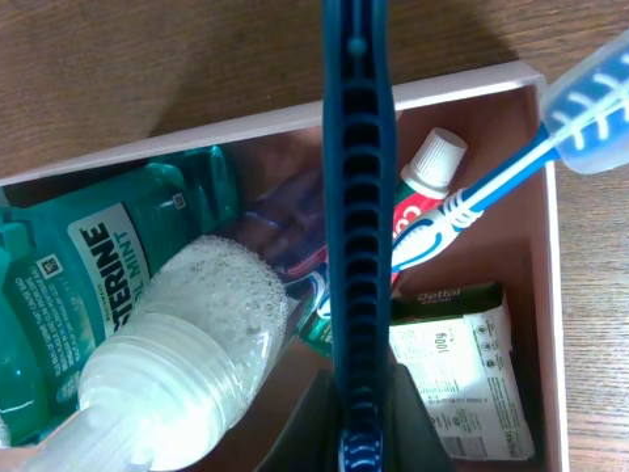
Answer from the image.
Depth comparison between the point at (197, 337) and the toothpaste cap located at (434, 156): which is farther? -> the toothpaste cap located at (434, 156)
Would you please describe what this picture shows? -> A blue ribbed gripper finger is seen above an open box of toiletries, including green mouthwash, a clear bottle with foamy bubbles, toothpaste, a toothbrush and a Dettol package, on a wooden surface.
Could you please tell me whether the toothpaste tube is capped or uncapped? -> Capped
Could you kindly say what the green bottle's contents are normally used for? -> Rinsing the mouth
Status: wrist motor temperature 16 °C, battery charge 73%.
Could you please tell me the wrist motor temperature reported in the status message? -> 16 °C
